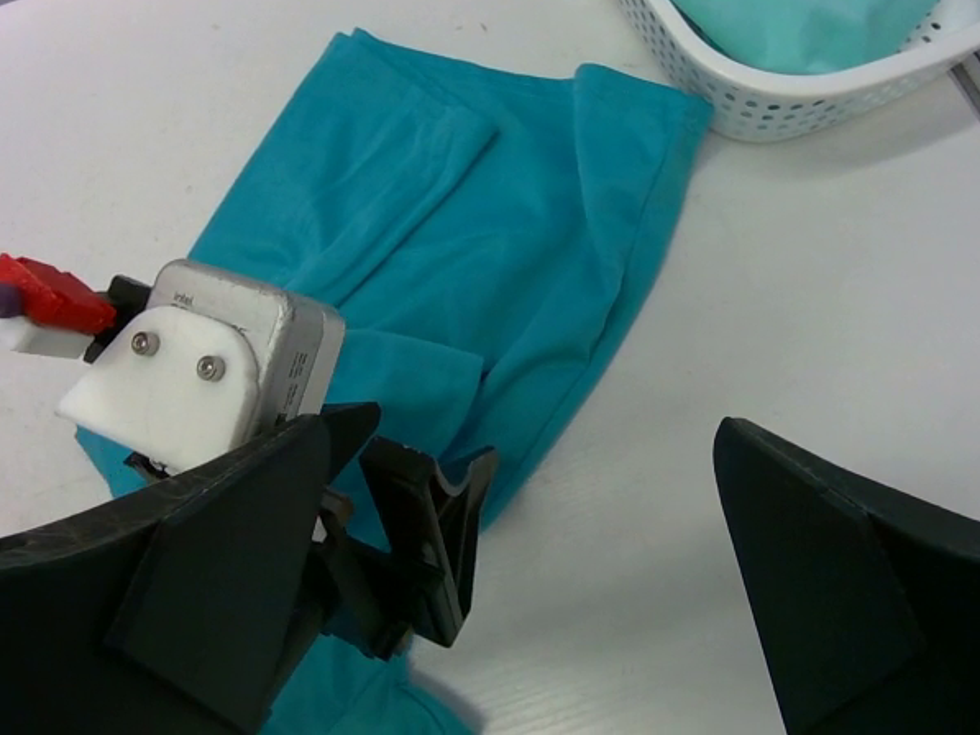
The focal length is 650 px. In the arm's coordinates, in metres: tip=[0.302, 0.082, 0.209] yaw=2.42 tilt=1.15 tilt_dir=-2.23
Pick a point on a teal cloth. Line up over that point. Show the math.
Teal cloth: pixel (481, 215)
Where the gripper would land: (568, 480)
Error right in the image ≈ -0.049 m
Error up in the image ≈ 0.158 m
Image right, in the arm's axes = (cos(yaw), sin(yaw)) = (cos(2.42), sin(2.42)) = (-0.751, 0.661)
Image up, in the arm's axes = (-sin(yaw), cos(yaw)) = (-0.661, -0.751)
Move = error right × image right + error up × image up = -0.049 × (-0.751, 0.661) + 0.158 × (-0.661, -0.751) = (-0.068, -0.151) m
Target = tip + move = (0.302, 0.082) + (-0.068, -0.151) = (0.234, -0.069) m
Length of the move = √((-0.068)² + (-0.151)²) = 0.166 m
Already lined up (within 0.02 m)? 0.166 ≥ 0.02, so no
